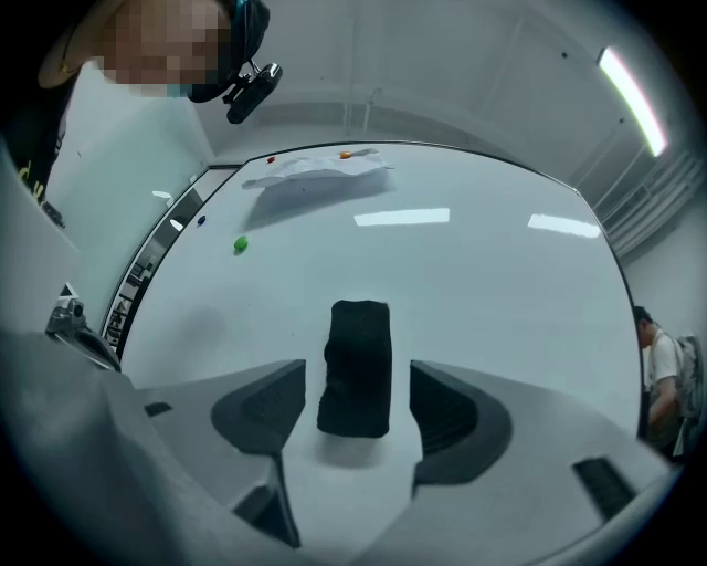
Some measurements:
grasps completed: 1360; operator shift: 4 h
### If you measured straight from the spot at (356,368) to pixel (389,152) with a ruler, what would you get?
~19.1 in

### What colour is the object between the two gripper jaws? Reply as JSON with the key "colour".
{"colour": "black"}

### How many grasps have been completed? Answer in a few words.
1360 grasps

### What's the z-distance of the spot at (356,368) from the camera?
~4.9 in

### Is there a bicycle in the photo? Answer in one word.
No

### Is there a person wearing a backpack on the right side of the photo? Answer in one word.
Yes

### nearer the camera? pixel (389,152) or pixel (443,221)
Pixel (443,221)

